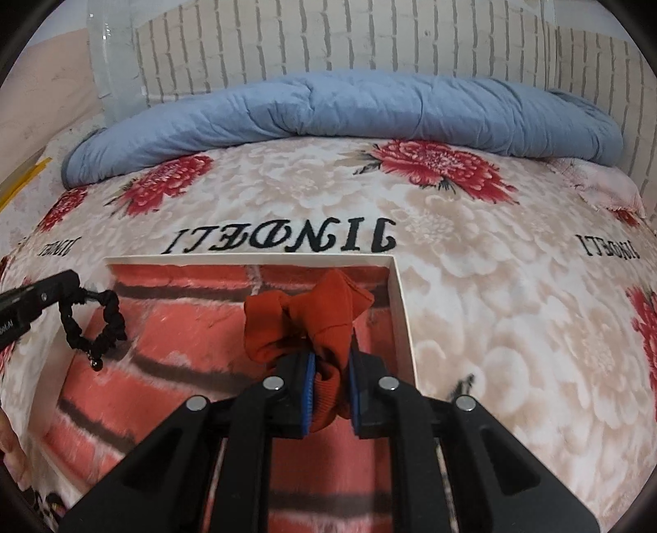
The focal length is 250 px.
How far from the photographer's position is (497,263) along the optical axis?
0.218m

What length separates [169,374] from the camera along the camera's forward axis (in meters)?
0.157

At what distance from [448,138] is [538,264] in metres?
0.383

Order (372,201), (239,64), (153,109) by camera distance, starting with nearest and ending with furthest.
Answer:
(372,201), (153,109), (239,64)

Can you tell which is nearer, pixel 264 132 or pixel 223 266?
pixel 223 266

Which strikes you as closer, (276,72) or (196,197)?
(196,197)

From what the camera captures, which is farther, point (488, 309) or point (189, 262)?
point (189, 262)

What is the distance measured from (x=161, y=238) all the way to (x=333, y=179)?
0.258 m

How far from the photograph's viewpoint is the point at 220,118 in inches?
18.79

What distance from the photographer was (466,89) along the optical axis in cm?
44.7

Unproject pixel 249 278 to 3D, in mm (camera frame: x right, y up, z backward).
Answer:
(-72, -9, -220)

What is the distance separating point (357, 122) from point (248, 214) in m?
0.336

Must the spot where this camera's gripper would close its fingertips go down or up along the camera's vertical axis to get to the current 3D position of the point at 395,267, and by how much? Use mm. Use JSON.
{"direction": "up", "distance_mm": 38}

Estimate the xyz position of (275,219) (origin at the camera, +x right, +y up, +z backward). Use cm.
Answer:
(-6.3, 5.7, -28.7)

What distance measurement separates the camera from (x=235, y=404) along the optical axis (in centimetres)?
6.3

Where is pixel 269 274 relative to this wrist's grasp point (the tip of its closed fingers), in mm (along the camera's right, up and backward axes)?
(-54, 31, -87)

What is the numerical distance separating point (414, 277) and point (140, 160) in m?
0.737

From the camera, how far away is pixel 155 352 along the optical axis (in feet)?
0.558

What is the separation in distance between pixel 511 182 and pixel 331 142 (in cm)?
37.3

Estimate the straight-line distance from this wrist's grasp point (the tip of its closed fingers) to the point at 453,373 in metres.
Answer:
0.102

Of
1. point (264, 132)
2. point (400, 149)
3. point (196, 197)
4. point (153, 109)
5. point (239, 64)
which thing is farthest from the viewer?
point (239, 64)

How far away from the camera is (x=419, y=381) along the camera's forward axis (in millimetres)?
158

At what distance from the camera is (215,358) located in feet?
0.558

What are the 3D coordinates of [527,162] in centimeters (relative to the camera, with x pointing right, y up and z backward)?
(50.1, 27.0, -45.3)

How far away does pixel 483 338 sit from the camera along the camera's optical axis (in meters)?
0.171

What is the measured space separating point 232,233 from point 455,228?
25.8 cm

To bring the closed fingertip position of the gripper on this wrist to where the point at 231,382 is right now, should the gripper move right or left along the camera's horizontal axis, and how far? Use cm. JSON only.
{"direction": "left", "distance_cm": 7.1}
